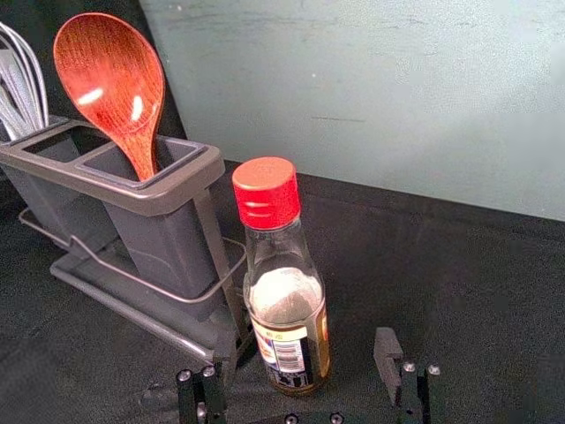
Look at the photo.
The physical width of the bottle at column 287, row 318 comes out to 4 centimeters.
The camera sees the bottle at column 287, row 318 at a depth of 19 centimeters.
